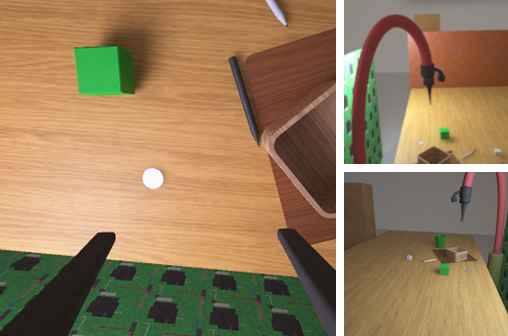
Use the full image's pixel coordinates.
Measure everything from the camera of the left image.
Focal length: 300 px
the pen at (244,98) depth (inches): 12
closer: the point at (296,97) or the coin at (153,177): point at (296,97)
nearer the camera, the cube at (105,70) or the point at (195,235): cube at (105,70)
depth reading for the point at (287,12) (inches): 11
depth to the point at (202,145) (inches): 13
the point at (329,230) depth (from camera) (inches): 13
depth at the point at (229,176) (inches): 13
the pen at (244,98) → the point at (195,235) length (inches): 7
